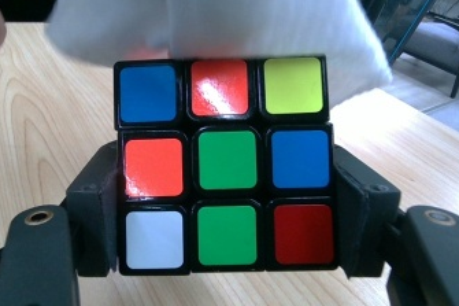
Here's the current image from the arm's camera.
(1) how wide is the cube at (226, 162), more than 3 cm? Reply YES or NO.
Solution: YES
